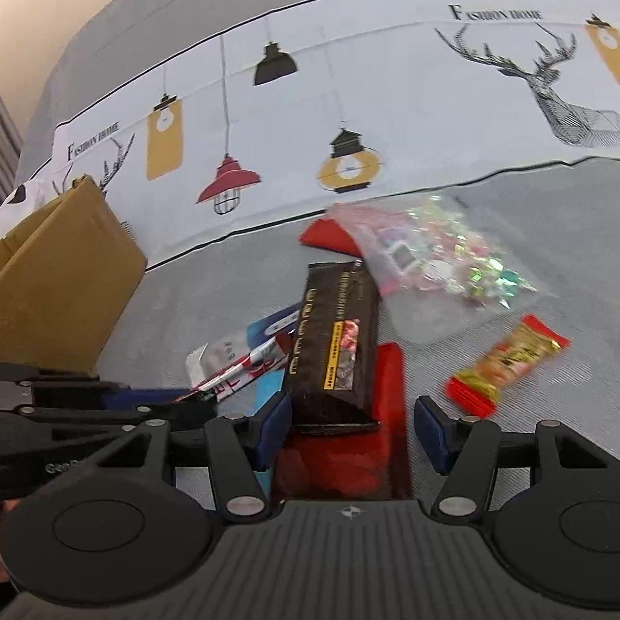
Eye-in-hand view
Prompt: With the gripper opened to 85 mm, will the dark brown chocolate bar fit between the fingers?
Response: Yes

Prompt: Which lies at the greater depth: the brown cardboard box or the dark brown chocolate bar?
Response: The brown cardboard box

